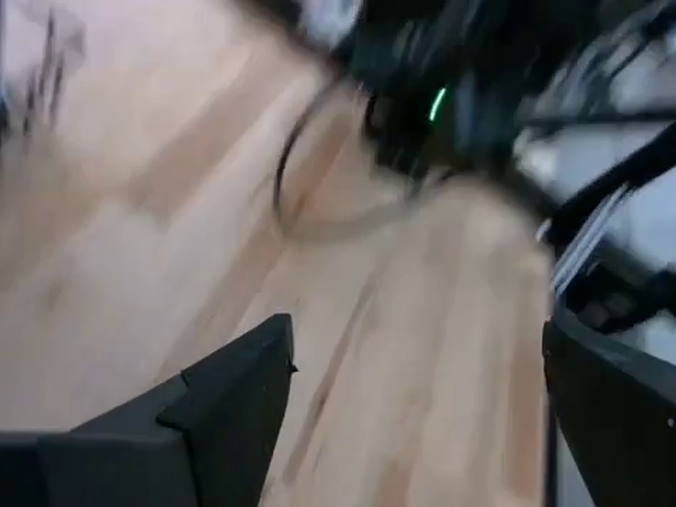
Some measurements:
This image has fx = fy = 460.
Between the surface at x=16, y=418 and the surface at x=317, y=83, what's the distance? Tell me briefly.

The real-world distance between the surface at x=16, y=418 and the surface at x=317, y=83 is approximately 43.9 cm.

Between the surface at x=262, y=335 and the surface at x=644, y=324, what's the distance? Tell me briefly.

The real-world distance between the surface at x=262, y=335 and the surface at x=644, y=324 is approximately 79.0 cm.

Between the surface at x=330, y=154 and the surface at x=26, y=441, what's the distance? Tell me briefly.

The real-world distance between the surface at x=330, y=154 and the surface at x=26, y=441 is approximately 48.1 cm.

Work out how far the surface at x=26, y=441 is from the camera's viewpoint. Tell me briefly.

The distance from the camera to the surface at x=26, y=441 is 3.7 cm.

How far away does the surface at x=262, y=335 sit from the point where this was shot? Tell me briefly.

Measured from the camera, the surface at x=262, y=335 is 9.3 cm away.

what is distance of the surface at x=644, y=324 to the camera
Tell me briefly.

Seen from the camera, the surface at x=644, y=324 lies at a depth of 68.9 cm.

